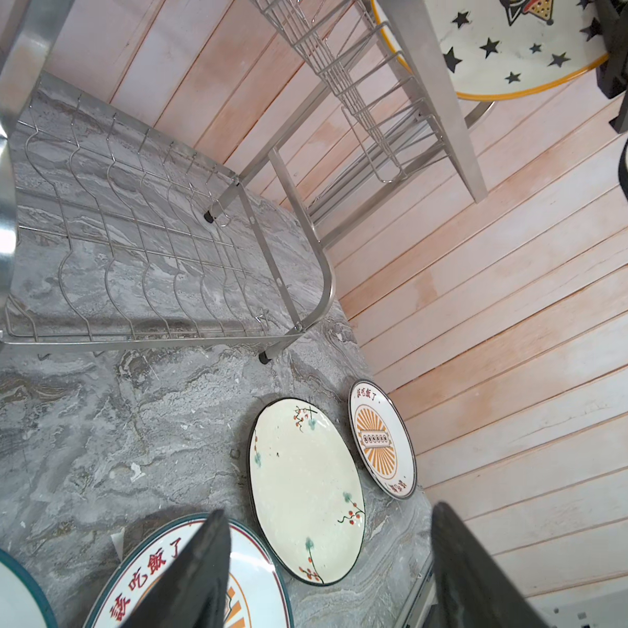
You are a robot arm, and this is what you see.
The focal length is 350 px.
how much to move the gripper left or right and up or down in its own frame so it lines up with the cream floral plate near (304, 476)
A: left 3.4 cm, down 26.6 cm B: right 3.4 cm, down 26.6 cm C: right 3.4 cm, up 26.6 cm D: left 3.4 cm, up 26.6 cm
A
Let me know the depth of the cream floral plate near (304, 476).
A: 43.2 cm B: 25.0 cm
A
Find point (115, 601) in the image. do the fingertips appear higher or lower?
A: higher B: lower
A
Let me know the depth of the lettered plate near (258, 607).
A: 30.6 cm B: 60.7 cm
A
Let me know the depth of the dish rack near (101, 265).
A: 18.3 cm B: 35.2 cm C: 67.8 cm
B
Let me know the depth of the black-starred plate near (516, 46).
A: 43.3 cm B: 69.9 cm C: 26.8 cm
C
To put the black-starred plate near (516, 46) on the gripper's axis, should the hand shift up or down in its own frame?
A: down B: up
B
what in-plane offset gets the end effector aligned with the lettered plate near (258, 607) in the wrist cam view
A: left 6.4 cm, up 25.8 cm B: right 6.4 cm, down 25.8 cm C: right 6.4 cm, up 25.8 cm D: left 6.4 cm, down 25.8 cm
D
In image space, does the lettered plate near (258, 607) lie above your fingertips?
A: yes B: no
B
